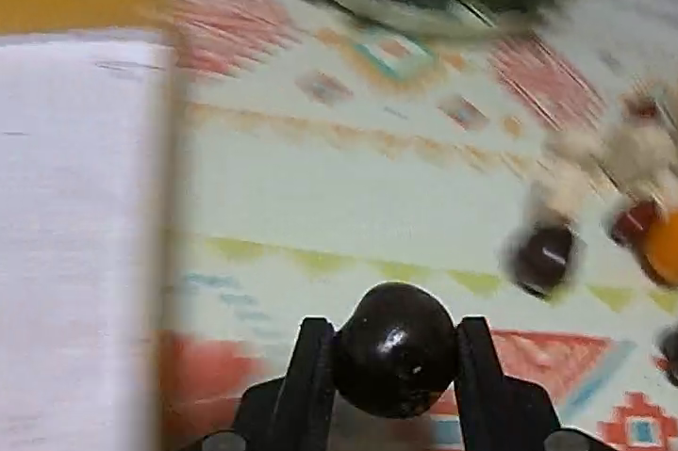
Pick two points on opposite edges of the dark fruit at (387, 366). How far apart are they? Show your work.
Real size ≈ 2.8 cm
Opposite edges: (359, 408), (435, 299)
Size in the image = √((435 − 359)² + (408 − 299)²) = 133 px
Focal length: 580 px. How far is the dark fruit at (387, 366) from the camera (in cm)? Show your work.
Distance from the camera = focal length × real size / size in the image = 580 × 2.8 / 133 = 12.2 cm
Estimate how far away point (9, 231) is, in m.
0.177
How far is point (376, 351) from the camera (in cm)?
11.1
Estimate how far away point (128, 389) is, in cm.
15.5
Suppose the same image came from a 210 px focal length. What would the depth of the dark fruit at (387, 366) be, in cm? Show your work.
Distance from the camera = focal length × real size / size in the image = 210 × 2.8 / 133 = 4.4 cm
